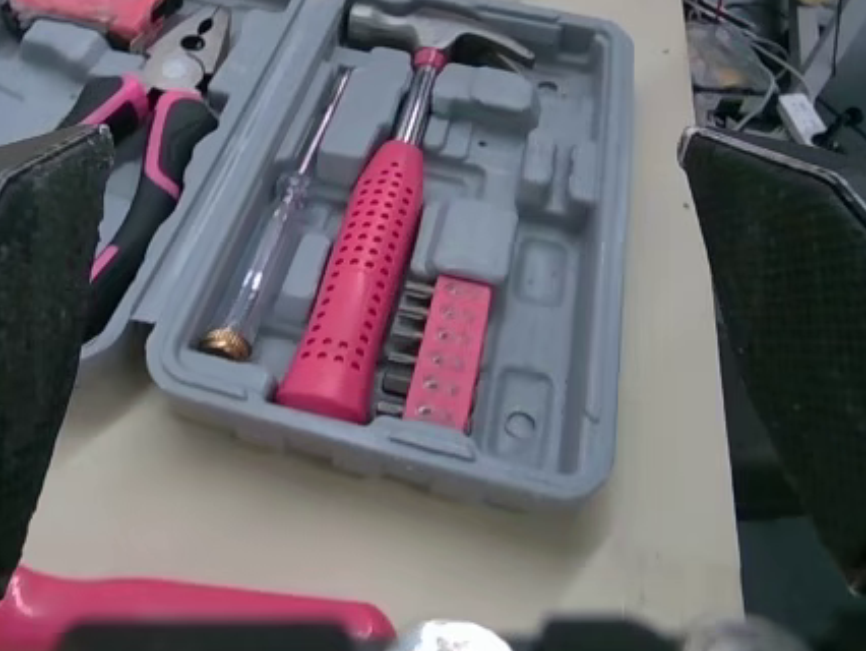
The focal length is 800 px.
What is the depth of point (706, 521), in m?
0.191
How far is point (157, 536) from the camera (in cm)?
19.2
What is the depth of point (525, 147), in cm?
28.0
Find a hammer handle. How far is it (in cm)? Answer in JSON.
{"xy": [328, 381], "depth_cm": 19.8}
